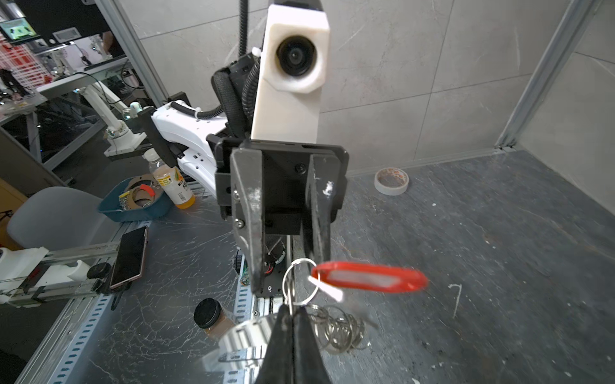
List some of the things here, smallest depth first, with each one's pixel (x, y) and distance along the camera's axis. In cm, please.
1. small jar with black lid: [214, 319]; 36.2 cm
2. smartphone: [128, 265]; 56.8 cm
3. white tape roll: [389, 181]; 64.2 cm
4. plastic bottle: [170, 179]; 64.3 cm
5. blue plastic basket: [110, 206]; 73.8 cm
6. gray chair: [54, 218]; 81.9 cm

